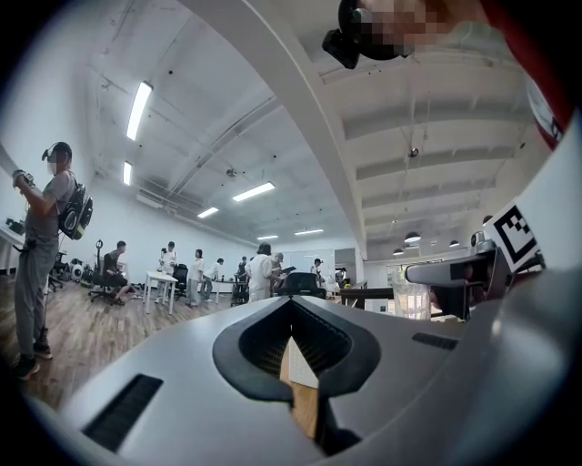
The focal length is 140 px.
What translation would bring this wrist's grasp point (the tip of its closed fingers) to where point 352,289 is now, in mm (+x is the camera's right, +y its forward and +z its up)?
(517, 929, -443)

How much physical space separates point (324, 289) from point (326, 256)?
4.472 meters

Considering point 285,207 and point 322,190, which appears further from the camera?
point 285,207

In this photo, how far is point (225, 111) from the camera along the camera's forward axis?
1.720 m

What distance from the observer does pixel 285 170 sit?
10.971ft

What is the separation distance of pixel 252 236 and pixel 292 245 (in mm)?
2136

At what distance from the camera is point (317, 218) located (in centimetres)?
587.1

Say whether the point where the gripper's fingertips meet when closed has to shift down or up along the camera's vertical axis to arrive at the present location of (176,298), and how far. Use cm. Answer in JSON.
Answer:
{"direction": "down", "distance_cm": 210.0}

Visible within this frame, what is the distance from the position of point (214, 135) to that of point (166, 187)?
9.515ft

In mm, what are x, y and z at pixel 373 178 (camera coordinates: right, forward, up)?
(2351, 3380, 1462)

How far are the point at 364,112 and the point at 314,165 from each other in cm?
159.6

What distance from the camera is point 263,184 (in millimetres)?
2637

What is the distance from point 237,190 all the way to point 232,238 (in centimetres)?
278.8

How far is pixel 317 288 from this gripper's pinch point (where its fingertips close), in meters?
1.236

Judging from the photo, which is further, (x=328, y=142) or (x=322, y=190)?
(x=322, y=190)

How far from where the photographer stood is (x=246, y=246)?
22.386 feet

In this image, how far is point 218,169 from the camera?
323.9 centimetres

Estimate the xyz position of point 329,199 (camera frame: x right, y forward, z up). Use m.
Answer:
(1.345, 4.458, 1.044)

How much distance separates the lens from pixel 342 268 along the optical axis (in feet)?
16.988

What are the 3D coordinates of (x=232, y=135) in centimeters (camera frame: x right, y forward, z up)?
(-110.1, 221.2, 183.8)

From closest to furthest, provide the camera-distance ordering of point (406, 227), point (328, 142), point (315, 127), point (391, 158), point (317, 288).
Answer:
point (315, 127)
point (328, 142)
point (317, 288)
point (391, 158)
point (406, 227)

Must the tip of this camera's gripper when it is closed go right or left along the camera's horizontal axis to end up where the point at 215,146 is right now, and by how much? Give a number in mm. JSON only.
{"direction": "left", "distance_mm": 1588}

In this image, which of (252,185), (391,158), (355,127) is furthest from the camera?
(252,185)

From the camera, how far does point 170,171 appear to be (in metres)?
2.895

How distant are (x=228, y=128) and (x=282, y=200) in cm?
292.9

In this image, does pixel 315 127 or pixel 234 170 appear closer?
pixel 315 127

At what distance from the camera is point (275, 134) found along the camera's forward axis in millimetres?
2355
